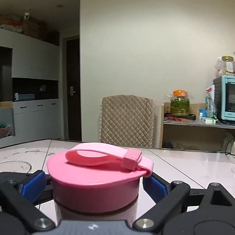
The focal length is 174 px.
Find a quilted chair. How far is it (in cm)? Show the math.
Pixel: (127, 120)
Edge pixels: (100, 118), (154, 122)
Span in the image = √((154 − 100)² + (122 − 118)²) = 54 px
Actual span ≈ 41.6 cm
Distance from the camera = focal length × actual span ÷ span in the image = 174 × 41.6 ÷ 54 = 134.0 cm
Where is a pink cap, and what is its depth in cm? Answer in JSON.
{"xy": [96, 184], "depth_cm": 11.0}
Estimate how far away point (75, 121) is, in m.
3.330
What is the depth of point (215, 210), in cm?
5.4
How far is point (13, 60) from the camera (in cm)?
218.7
